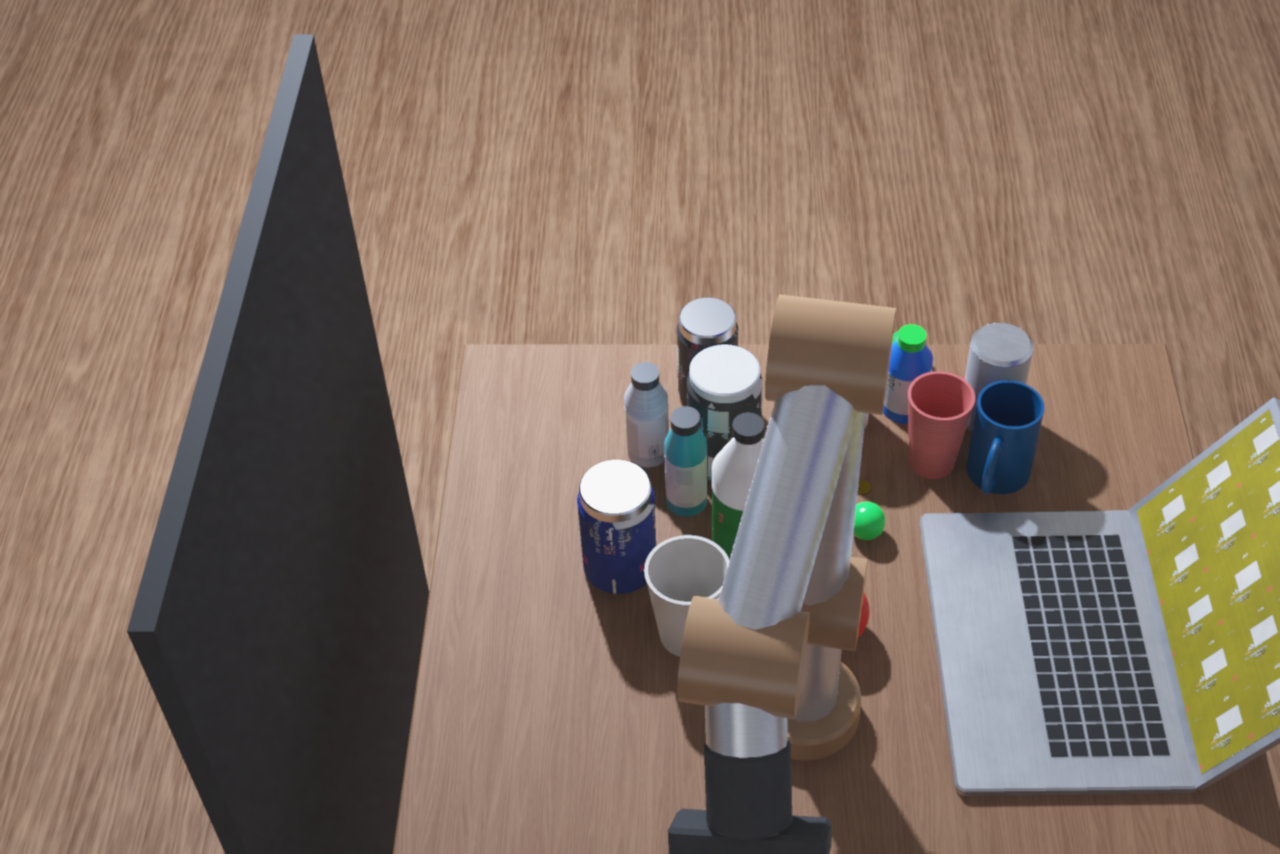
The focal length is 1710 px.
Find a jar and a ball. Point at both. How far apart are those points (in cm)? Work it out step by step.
Jar: at (616, 525), depth ~ 167.9 cm
Ball: at (868, 521), depth ~ 177.4 cm
Difference across the image ~ 26.0 cm
Depth difference = 177.4 - 167.9 = 9.5 cm
Total distance = sqrt(difference across the image**2 + depth difference**2) = sqrt(26.0**2 + 9.5**2) = 27.7 cm
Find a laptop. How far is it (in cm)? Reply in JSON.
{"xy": [1115, 632], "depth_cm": 169.9}
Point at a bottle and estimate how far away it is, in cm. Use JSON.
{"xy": [905, 370], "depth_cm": 185.0}
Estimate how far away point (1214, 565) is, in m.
1.662
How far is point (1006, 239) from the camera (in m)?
3.108
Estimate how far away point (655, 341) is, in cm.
296.2
